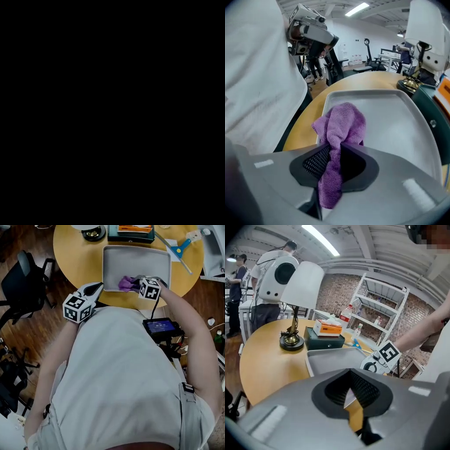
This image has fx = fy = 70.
I want the one farther from the camera, pixel (345, 291) or the tray at (322, 359). Reply in plain English.
My answer is pixel (345, 291).

In this picture, how far from the camera is pixel (319, 314)? Reply in plain English.
Approximately 5.8 feet.

Tell me how far into the scene pixel (374, 286) sits, measured from the camera. Reply in plain English.
Depth: 3.7 feet.

depth from camera for pixel (374, 294)
Reply in plain English.
Close to 4.9 feet.

Of pixel (350, 329) and pixel (324, 332), which has the smaller depth? Reply in plain English.
Going with pixel (324, 332).

How far do you reckon pixel (374, 294) is from the tray at (322, 359)? Reply in plain English.
roughly 6.8 feet

What depth does the camera see pixel (386, 282) at? Reply in plain English.
Depth: 4.1 feet.

What is the true 3D distance from pixel (324, 332) to pixel (350, 329)? Reply in plain English.
I get 4.6 feet.

